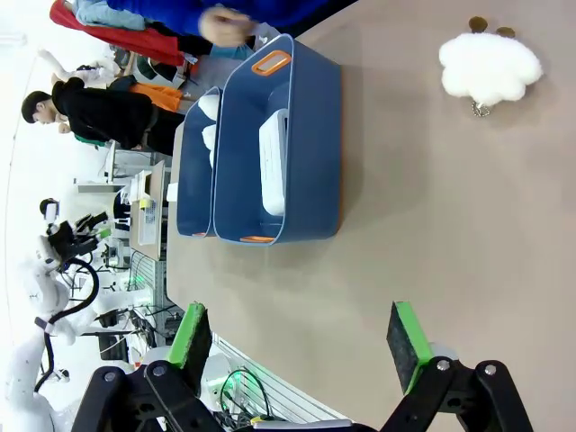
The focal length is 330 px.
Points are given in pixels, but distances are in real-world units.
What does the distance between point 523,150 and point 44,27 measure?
6.035m

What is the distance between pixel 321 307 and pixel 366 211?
150 mm

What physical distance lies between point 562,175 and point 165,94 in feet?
10.984

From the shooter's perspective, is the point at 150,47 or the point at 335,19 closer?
the point at 335,19

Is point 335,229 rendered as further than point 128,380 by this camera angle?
Yes

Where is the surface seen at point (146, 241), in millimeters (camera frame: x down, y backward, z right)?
(123, -1958, -914)

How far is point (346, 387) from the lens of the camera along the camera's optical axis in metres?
0.392

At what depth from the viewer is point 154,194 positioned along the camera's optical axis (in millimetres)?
1891

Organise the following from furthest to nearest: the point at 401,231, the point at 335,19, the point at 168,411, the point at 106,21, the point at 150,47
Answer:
the point at 150,47
the point at 106,21
the point at 335,19
the point at 401,231
the point at 168,411

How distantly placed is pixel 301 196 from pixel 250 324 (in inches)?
12.94

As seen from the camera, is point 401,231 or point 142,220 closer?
point 401,231

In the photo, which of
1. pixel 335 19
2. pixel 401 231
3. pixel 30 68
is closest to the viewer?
pixel 401 231

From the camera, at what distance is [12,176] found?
3.618 meters

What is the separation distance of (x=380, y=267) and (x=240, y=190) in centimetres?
27.6

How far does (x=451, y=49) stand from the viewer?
253 millimetres

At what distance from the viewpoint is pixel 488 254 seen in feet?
0.857

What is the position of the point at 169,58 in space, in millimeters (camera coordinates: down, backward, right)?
(-1136, -1957, -824)

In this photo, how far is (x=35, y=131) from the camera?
3.774m

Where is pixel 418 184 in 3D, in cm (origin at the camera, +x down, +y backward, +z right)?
(-4.1, -32.9, 13.8)

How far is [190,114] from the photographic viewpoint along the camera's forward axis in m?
0.679

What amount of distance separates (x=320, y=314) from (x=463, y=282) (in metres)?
0.216

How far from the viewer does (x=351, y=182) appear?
410 mm

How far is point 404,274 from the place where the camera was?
33.8cm
